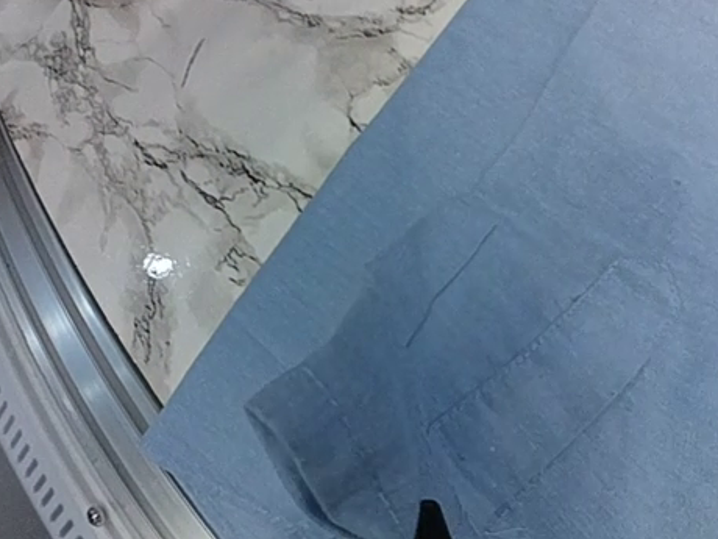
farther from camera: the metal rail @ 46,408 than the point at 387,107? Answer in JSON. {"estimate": true}
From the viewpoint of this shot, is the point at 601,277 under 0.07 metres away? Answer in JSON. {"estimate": false}
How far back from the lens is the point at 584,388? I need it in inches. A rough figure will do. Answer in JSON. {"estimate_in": 7}
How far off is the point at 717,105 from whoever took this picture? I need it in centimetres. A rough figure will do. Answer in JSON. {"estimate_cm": 17}
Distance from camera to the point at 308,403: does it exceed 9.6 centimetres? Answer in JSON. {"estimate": true}
